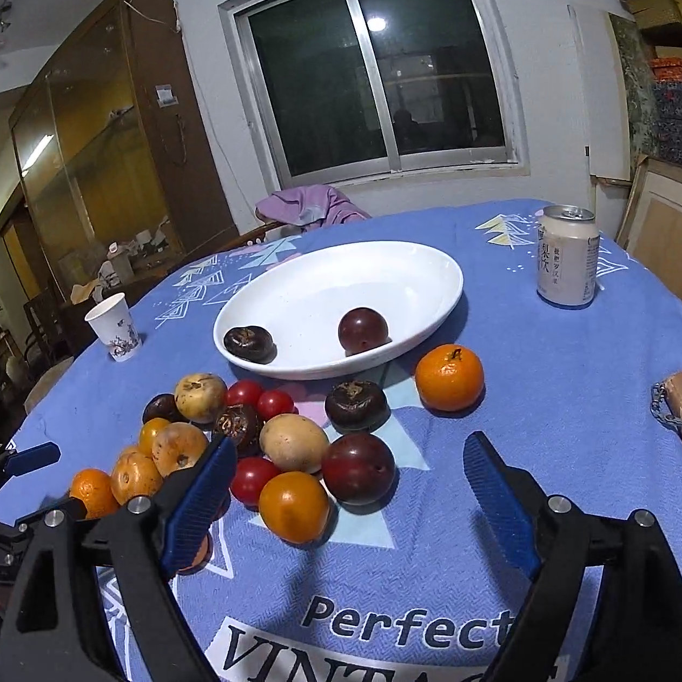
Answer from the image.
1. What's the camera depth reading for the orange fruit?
149 mm
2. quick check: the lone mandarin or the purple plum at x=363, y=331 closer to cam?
The lone mandarin
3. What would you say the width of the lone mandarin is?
46 mm
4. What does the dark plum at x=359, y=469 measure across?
38 mm
